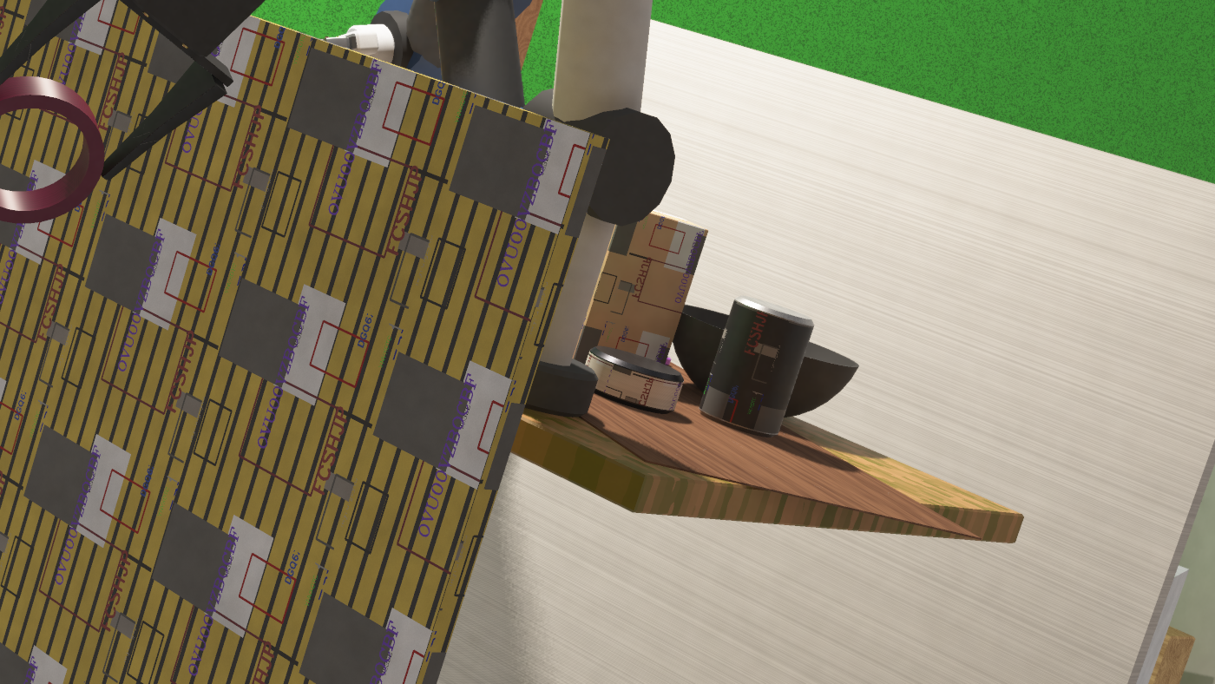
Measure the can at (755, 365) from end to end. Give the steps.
True size ≈ 11.4 cm
Opposite edges: (735, 429), (776, 304)
Size in the image = sqrt((776 - 735)^2 + (429 - 304)^2) = 132 px
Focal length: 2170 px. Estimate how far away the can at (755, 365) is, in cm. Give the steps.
Depth = focal length * true size / size in the image = 2170 * 11.4 / 132 = 187.4 cm
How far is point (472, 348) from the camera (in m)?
1.409
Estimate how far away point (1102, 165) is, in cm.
229.0
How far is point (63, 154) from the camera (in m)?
1.711
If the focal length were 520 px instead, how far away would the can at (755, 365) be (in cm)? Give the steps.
Depth = focal length * true size / size in the image = 520 * 11.4 / 132 = 44.9 cm
